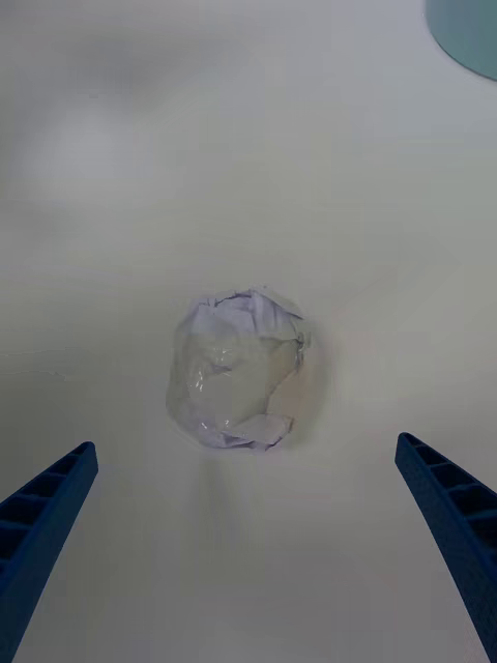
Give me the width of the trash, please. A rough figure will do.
About 2 inches.
